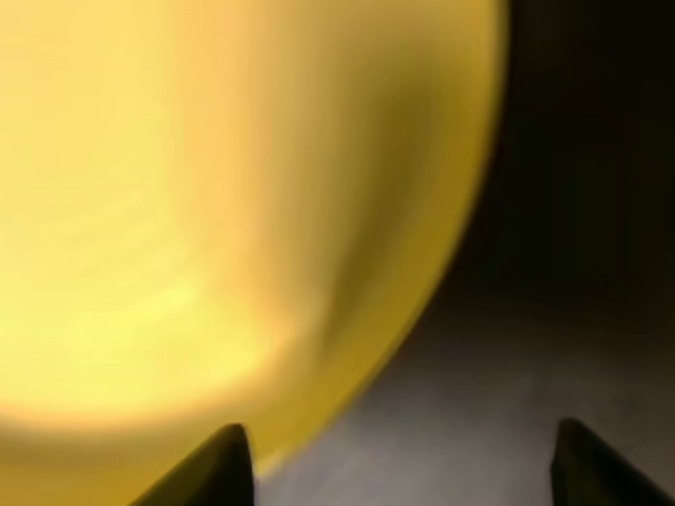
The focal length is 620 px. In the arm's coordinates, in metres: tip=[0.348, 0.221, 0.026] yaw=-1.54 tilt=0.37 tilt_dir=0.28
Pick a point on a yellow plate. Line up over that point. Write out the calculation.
Yellow plate: pixel (141, 110)
Going straight down, the gripper lands at: (405, 407)
Offset right in the picture ~ -0.054 m
Offset up in the picture ~ 0.061 m
Picture right, in the arm's axes = (cos(yaw), sin(yaw)) = (cos(-1.54), sin(-1.54)) = (0.031, -1.000)
Picture up, in the arm's axes = (-sin(yaw), cos(yaw)) = (1.000, 0.031)
Move = offset right * picture right + offset up * picture up = -0.054 * (0.031, -1.000) + 0.061 * (1.000, 0.031) = (0.059, 0.056) m
Goal = tip + move = (0.348, 0.221) + (0.059, 0.056) = (0.407, 0.277) m
Distance to move = sqrt(0.059**2 + 0.056**2) = 0.081 m
Lined up already (within 0.02 m)? 0.081 >= 0.02, so no
